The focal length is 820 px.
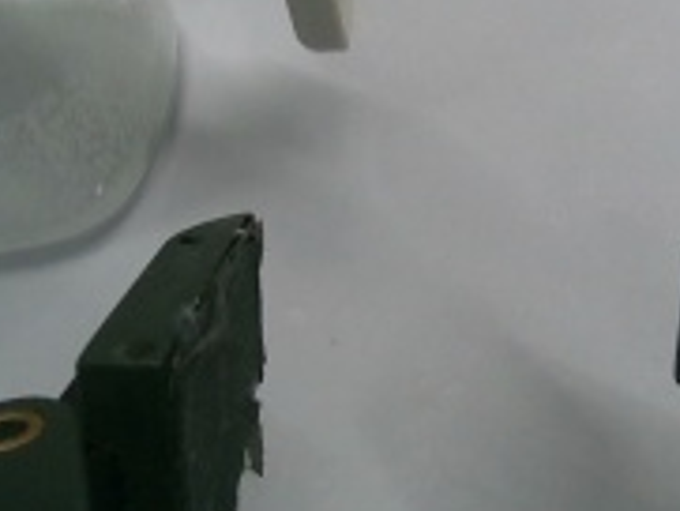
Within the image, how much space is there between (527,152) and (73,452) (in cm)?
10.8

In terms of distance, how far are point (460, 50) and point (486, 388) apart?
7.5 centimetres

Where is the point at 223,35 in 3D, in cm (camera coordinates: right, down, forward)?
(-2.5, -4.8, 17.8)

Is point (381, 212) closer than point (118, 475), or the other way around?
point (118, 475)

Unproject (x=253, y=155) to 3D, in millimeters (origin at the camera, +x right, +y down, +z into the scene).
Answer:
(-16, -19, 159)

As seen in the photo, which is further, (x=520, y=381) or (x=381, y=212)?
(x=381, y=212)

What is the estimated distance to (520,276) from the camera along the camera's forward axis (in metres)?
0.14

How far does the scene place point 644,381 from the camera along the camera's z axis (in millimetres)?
125

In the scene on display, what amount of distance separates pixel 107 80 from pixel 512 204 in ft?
0.28

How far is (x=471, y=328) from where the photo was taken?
0.13 m

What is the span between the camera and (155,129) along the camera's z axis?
165mm

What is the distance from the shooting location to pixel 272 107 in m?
0.17

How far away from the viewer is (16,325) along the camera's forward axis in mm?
144

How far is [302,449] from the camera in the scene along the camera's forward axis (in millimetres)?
127

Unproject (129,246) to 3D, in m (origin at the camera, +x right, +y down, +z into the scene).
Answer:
(-0.037, -0.002, 0.151)

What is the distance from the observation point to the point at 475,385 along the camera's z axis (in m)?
0.13

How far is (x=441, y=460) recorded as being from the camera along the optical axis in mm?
123

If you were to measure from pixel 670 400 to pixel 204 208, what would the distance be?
0.286ft

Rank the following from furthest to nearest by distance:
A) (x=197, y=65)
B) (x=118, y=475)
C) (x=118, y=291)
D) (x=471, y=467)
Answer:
(x=197, y=65) > (x=118, y=291) > (x=471, y=467) > (x=118, y=475)

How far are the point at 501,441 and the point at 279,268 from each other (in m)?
0.05

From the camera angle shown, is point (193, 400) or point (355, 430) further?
point (355, 430)

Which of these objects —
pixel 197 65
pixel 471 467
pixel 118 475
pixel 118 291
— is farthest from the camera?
pixel 197 65

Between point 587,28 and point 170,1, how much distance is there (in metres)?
0.09
